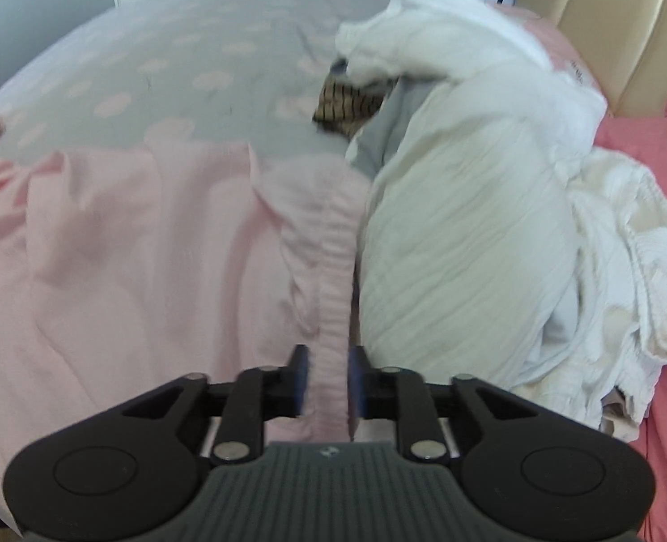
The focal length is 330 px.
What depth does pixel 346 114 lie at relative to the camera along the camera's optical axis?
13.83 inches

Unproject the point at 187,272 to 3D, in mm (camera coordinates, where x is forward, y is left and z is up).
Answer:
(252, 118, -1)

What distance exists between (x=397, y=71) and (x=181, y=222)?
234 mm

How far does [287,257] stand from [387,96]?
0.647 feet

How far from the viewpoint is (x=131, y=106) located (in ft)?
1.325

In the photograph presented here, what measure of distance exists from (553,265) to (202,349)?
0.769 ft

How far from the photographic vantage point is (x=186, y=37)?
576 mm

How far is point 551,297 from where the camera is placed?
0.154 metres

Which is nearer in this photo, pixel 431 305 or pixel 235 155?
pixel 431 305

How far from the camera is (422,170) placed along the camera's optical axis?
0.191 meters

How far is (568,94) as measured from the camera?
230 millimetres

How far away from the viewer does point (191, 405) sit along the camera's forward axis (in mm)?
70

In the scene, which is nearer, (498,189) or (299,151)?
(498,189)

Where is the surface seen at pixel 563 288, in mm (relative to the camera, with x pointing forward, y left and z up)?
(157, -130, -10)

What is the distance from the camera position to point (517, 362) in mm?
151

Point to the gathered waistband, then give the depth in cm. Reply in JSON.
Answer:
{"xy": [328, 259], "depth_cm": 19.7}

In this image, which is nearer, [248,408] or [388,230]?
[248,408]

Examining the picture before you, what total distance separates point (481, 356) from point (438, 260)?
55 mm
